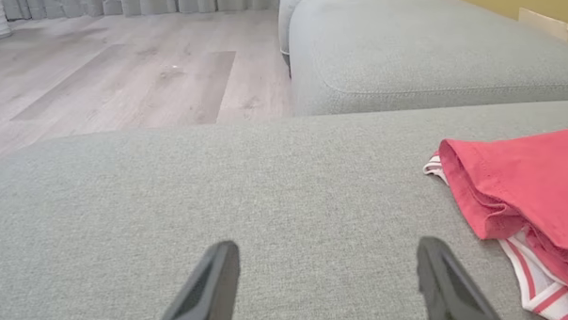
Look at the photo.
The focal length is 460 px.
Input: Tell me the distance from the viewpoint to the spot at <398, 316>. Answer in centimeters.
Output: around 23 cm
Input: In this image, is the spot at <159, 9> over 900 cm away from the camera?
Output: no
Input: Estimate the distance from the camera to the spot at <479, 61>. Answer in centimeters.
Output: around 77 cm
Input: Need depth of the spot at <128, 26> from the camera. Answer in centimeters.
Output: around 331 cm
Input: When you look at this photo, can you tell me which of the two, the spot at <112, 213> or the spot at <338, 286>, is positioned farther away from the camera that took it?
Output: the spot at <112, 213>
